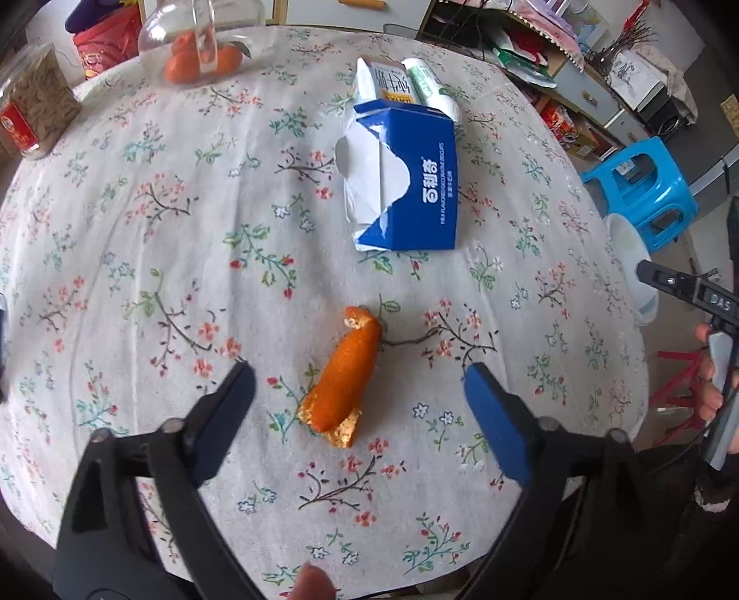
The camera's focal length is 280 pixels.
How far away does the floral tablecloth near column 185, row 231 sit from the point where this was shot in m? 0.146
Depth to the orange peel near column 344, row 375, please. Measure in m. 0.122
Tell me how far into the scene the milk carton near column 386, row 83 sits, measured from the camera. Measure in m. 0.187
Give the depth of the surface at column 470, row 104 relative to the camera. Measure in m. 0.262
